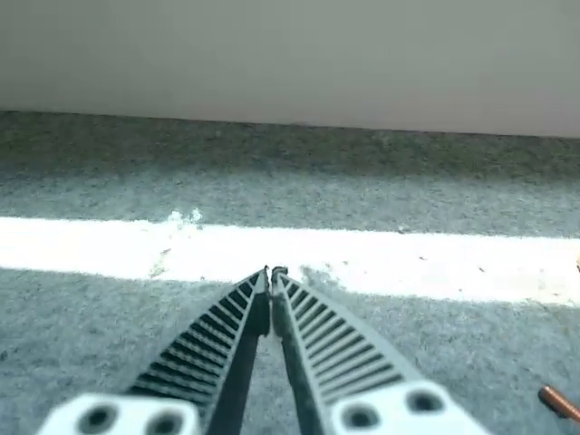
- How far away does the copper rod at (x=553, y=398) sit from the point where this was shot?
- 22.1 cm
